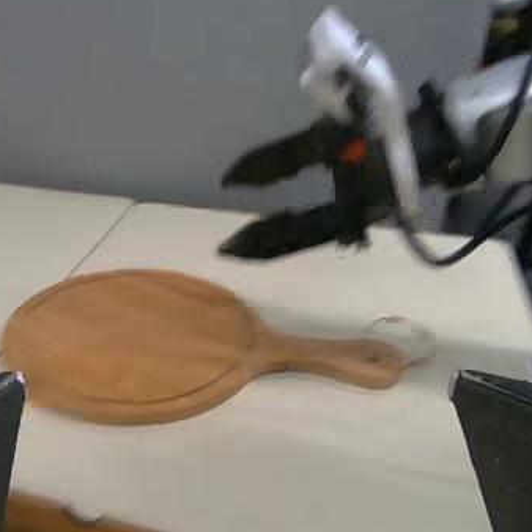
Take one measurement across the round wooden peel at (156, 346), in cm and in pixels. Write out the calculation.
Real size ≈ 28.1 cm
Endpoints: (2, 346), (392, 346)
Size in the image = 392 − 2 = 390 px
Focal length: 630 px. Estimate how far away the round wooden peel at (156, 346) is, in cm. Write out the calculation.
Distance = focal length × real size ÷ size in the image = 630 × 28.1 ÷ 390 = 45.4 cm
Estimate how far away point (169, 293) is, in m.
0.52
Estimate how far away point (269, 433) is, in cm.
38.4
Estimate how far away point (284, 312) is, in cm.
50.3
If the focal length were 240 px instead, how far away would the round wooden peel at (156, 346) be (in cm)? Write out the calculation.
Distance = focal length × real size ÷ size in the image = 240 × 28.1 ÷ 390 = 17.3 cm
